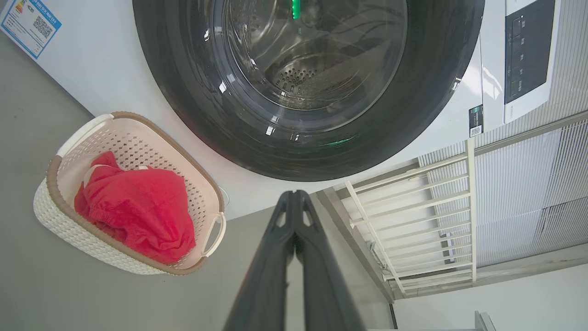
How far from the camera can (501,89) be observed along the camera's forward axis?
372mm

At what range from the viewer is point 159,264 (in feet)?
1.12

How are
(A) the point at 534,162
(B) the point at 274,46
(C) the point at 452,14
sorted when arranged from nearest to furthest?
(C) the point at 452,14, (B) the point at 274,46, (A) the point at 534,162

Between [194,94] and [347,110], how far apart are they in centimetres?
26.6

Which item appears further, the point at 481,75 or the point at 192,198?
the point at 192,198

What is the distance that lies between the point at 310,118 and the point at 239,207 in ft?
1.01

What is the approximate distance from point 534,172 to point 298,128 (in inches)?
69.64

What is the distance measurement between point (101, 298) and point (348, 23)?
610 millimetres

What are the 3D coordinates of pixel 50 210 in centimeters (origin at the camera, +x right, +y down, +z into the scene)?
(-30.4, 6.5, 26.2)

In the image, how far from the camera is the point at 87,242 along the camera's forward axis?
11.91 inches

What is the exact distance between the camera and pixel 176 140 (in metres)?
0.46

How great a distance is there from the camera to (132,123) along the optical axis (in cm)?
40.6

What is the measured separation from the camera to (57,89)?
408 mm

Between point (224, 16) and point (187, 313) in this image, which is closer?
point (224, 16)

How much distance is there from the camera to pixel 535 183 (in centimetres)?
140.2

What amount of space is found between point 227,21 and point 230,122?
0.531ft

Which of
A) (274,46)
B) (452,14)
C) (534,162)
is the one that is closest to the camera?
(452,14)

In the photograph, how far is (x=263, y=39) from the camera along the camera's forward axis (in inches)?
15.06

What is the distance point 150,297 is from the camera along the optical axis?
0.43 meters

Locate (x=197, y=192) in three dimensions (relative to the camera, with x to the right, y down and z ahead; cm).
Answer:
(-22.3, 7.9, 51.5)

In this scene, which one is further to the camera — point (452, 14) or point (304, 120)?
point (304, 120)

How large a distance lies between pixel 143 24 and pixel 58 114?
0.889ft

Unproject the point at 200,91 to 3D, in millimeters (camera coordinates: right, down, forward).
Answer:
(-152, -111, 362)
